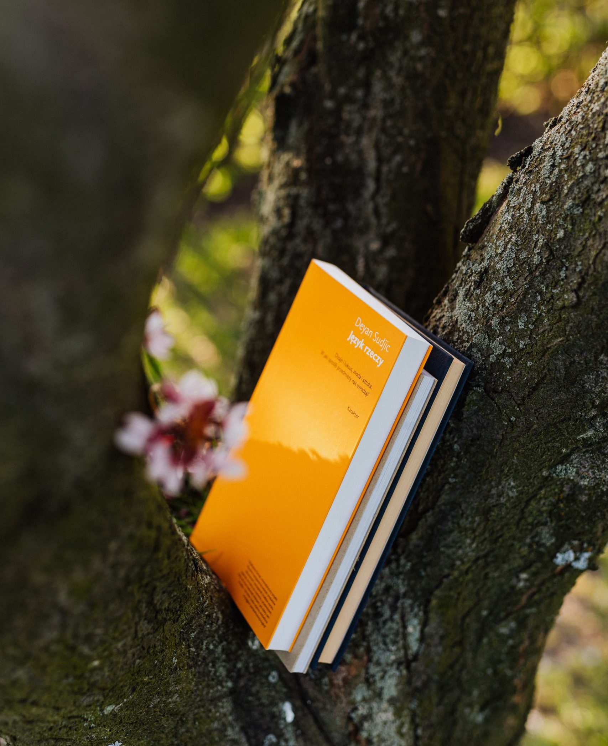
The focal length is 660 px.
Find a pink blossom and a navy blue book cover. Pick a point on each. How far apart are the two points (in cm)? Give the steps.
Pink blossom: pixel (187, 435), depth ≈ 35.8 cm
Navy blue book cover: pixel (436, 371), depth ≈ 36.9 cm
Gap across the image ≈ 14.1 cm
Depth gap = 36.9 − 35.8 = 1.1 cm
Distance = √(gap across the image² + depth gap²) = √(14.1² + 1.1²) = 14.1 cm
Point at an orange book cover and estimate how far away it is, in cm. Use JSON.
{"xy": [295, 445], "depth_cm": 42.0}
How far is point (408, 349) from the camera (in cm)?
35.7
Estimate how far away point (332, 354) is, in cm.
41.0
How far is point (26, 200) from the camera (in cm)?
23.0
